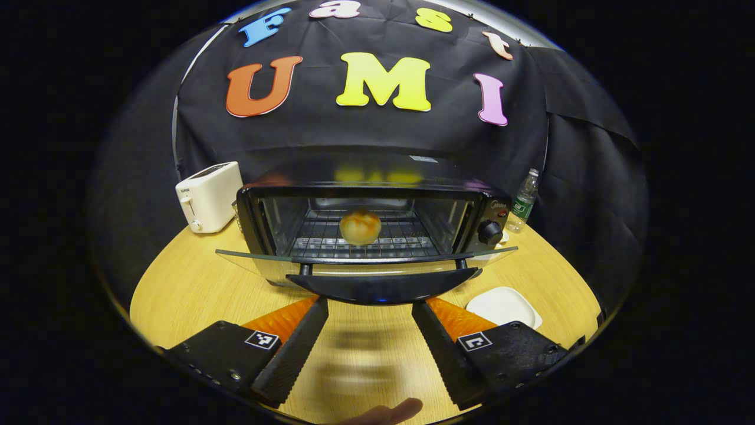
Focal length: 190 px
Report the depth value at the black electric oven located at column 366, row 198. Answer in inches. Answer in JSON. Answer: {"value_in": 6.7}
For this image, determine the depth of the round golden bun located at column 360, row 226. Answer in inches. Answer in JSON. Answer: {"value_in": 10.4}
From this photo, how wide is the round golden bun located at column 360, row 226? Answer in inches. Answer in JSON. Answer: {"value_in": 2.4}
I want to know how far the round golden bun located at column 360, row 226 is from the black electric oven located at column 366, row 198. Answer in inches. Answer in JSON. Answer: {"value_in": 4.0}
